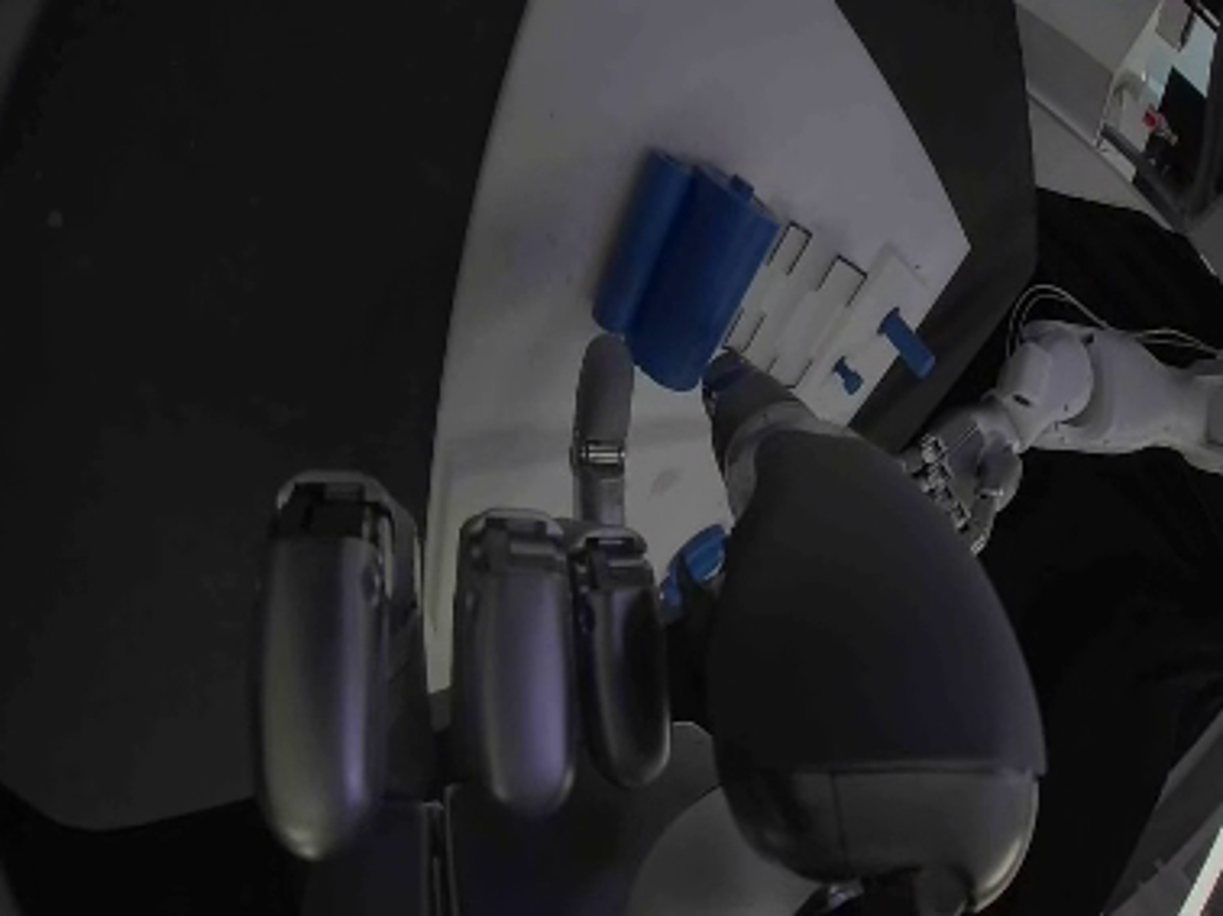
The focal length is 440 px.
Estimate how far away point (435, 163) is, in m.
0.09
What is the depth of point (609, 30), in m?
0.09
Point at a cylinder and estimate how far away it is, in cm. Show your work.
Position in the image: (677, 273)
Edge pixels: (617, 239), (740, 304)
Span in the image = √((740 − 617)² + (304 − 239)²) = 139 px
Physical span ≈ 4.1 cm
Depth = focal length × physical span / span in the image = 440 × 4.1 / 139 = 13.0 cm
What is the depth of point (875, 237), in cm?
20.4
